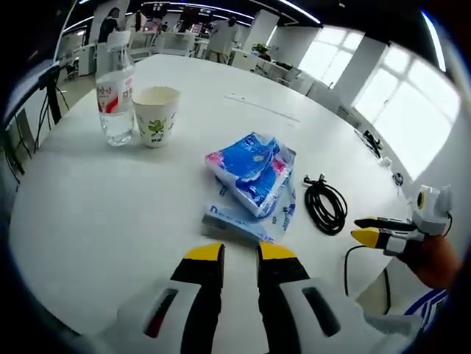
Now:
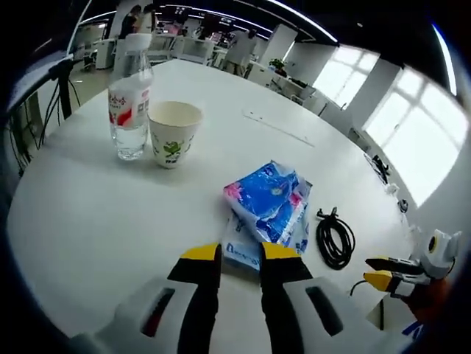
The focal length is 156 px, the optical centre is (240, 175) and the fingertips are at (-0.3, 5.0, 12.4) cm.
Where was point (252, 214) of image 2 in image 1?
[232, 175]
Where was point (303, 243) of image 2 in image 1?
[291, 208]
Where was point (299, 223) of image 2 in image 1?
[285, 188]
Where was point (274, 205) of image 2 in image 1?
[256, 168]
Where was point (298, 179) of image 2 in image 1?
[279, 145]
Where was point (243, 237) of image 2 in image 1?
[227, 200]
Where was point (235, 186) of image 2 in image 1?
[217, 155]
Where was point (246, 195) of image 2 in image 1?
[227, 161]
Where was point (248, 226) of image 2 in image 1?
[232, 190]
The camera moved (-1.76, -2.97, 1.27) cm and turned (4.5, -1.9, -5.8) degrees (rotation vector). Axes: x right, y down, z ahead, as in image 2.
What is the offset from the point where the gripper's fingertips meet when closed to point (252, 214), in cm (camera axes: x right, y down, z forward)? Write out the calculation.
Same point in image 1: (232, 175)
Lens distortion: small
With the camera's turn undone = (232, 175) rotated by (-4.5, 1.9, 5.8) degrees = (237, 187)
Disparity in y = 187 - 214 = -27 px
Pixels from centre = 187 - 175 = 12 px
Depth = (focal length × move down - pixels from centre × move ahead) / disparity = (156 × (-2.97) - 12 × 1.27) / (-27) = (-463.32 - 15.24) / (-27) = -478.56 / (-27) = 17.7 cm
Right of the camera ≈ 1.5 cm
Down from the camera ≈ 4.5 cm
From the fingertips = (right, down, depth) - fingertips = (1.5, 4.5, 17.7) - (-0.3, 5.0, 12.4) = (1.8, -0.5, 5.3) cm
Is that point where the fingertips would close? no
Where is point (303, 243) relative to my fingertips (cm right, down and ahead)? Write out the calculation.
Same point in image 1: (291, 208)
Lens distortion: too large to triangulate
Depth by eye ≈ 21.9 cm
Right of the camera ≈ 10.2 cm
Down from the camera ≈ 10.9 cm
From the fingertips = (right, down, depth) - fingertips = (10.2, 10.9, 21.9) - (-0.3, 5.0, 12.4) = (10.5, 5.9, 9.5) cm
Is that point where the fingertips would close? no
